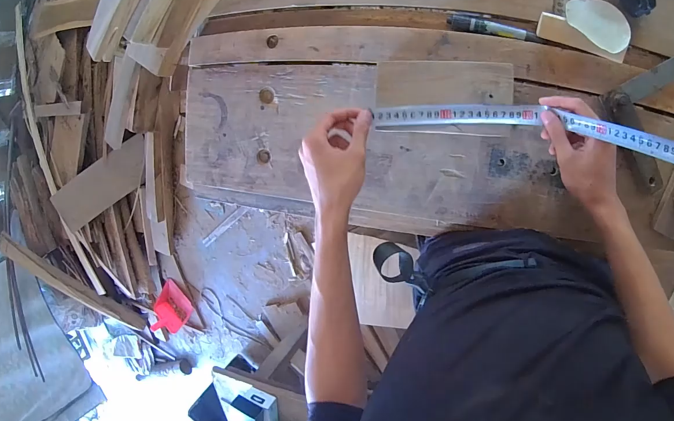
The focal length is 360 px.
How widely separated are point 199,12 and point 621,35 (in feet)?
2.06

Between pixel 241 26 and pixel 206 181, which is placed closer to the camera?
pixel 241 26

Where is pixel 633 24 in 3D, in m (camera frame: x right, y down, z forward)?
(0.381, -0.258, 0.304)

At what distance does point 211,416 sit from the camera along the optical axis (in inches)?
50.33

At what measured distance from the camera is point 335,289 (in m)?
0.40

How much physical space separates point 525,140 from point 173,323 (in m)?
2.22

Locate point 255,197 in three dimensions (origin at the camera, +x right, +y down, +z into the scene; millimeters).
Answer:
(-139, -21, 592)

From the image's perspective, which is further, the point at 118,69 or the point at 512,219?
the point at 118,69

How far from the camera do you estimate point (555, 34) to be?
0.35m

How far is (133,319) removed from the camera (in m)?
2.15

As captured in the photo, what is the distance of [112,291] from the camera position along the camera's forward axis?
6.444 ft

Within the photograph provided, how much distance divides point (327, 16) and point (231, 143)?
25.0 centimetres

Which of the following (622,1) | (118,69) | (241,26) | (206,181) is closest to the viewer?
(622,1)

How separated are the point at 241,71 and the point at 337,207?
0.995ft

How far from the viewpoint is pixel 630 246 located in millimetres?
293

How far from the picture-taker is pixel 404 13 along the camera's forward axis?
0.44m

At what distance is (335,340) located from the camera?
398 mm

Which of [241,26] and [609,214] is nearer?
[609,214]

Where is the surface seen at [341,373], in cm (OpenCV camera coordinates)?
(-0.2, 19.5, 39.9)

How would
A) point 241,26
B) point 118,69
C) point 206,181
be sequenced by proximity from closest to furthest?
point 241,26 < point 206,181 < point 118,69

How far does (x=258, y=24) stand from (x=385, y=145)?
0.29 meters

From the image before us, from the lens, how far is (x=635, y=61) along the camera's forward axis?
33.0 centimetres

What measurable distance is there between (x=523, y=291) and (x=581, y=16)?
0.35 meters
